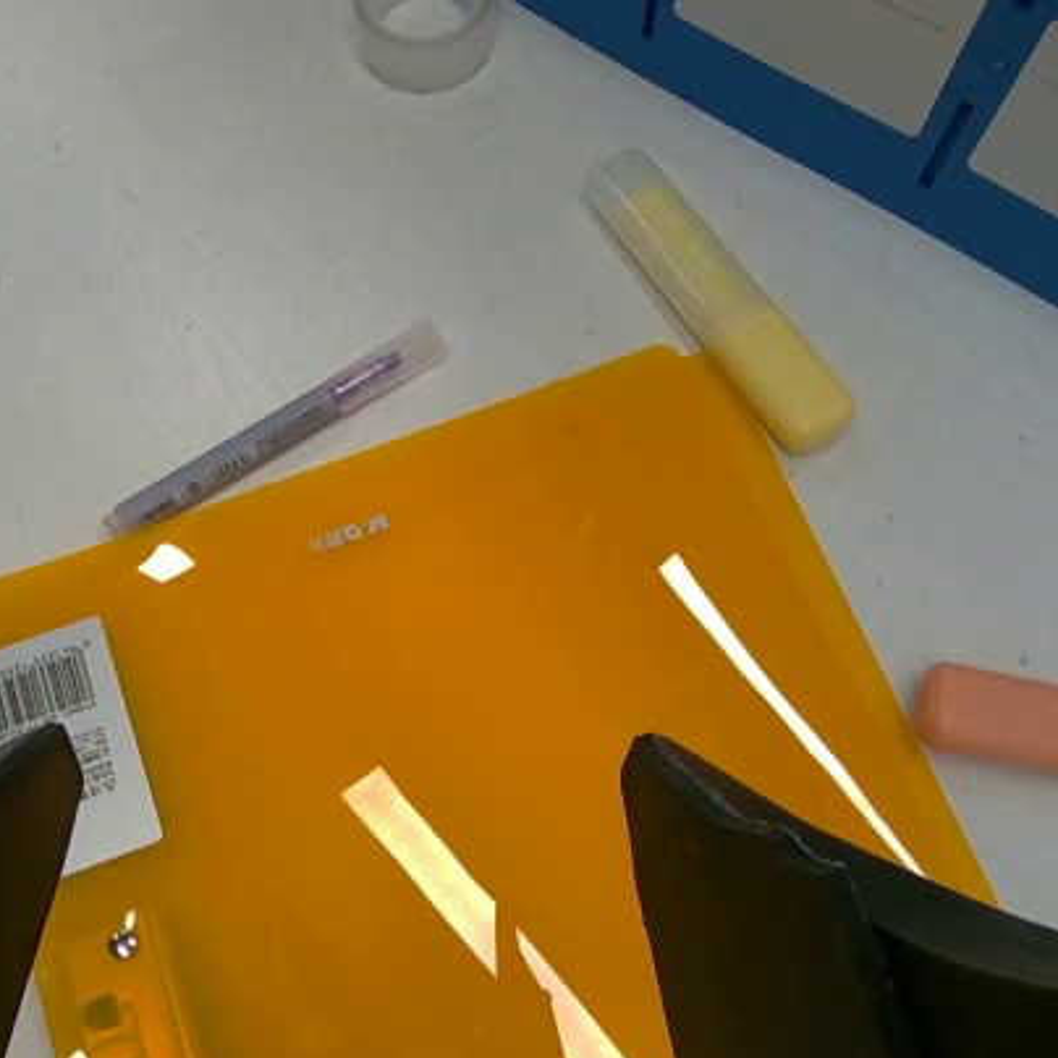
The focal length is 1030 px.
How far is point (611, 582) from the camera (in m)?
0.30
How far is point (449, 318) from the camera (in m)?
0.33
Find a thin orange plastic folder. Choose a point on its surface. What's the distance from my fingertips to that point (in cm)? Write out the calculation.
Where the fingertips would meet: at (347, 758), depth ~ 14.9 cm
Thin orange plastic folder: at (357, 1020), depth ~ 26.8 cm
Ahead = object depth - fingertip depth = 26.8 - 14.9 = 11.9 cm
Right of the fingertips ~ -0.3 cm
Down from the fingertips ~ 8.2 cm
Total distance = sqrt(ahead**2 + right**2 + down**2) = sqrt(11.9**2 + (-0.3)**2 + 8.2**2) = 14.5 cm
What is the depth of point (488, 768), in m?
0.29
